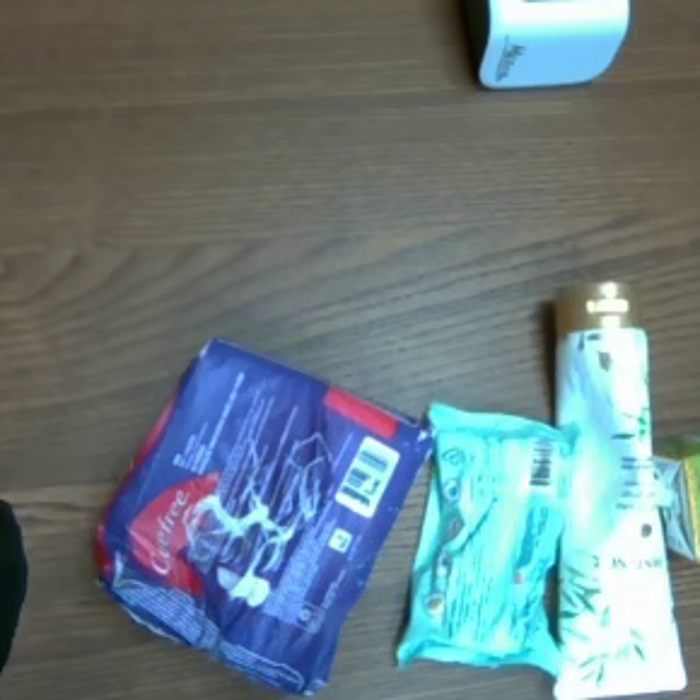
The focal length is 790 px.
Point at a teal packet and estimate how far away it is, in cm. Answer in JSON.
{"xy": [483, 558], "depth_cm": 39.1}
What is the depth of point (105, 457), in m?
0.399
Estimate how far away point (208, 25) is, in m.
0.485
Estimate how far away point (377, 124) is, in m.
0.485
